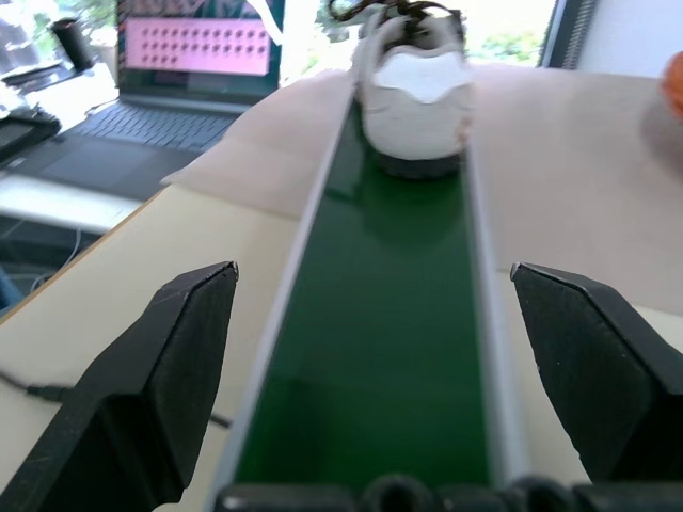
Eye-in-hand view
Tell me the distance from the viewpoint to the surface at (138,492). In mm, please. Close to 64 mm.
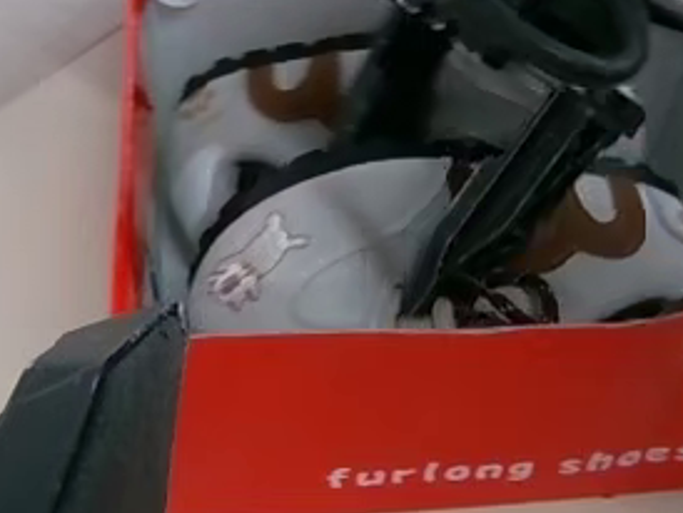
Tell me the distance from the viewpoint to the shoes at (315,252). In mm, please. Close to 265 mm.
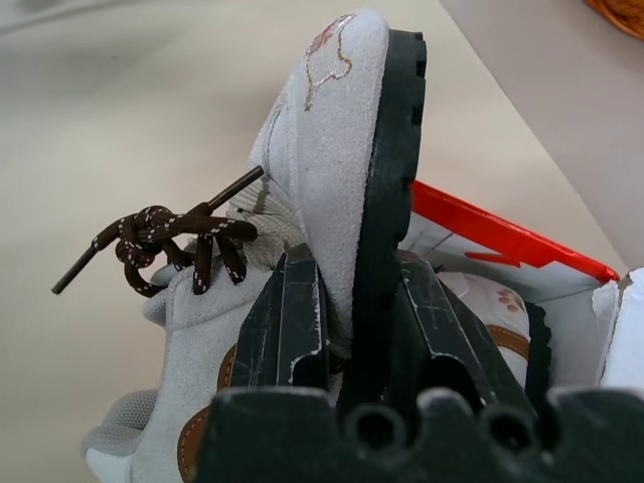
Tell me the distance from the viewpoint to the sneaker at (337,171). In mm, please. Close to 79 mm.
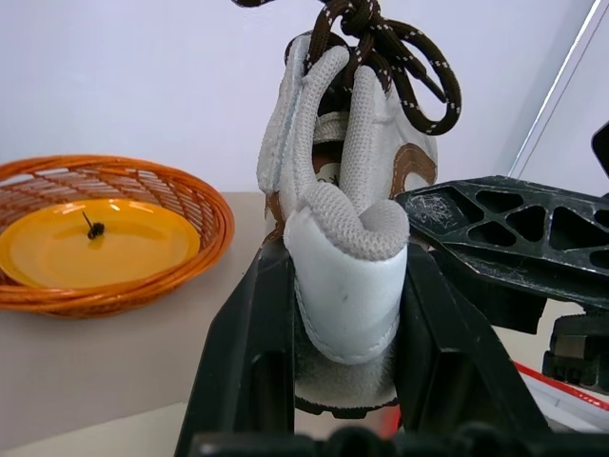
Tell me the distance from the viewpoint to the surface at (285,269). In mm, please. Close to 73 mm.
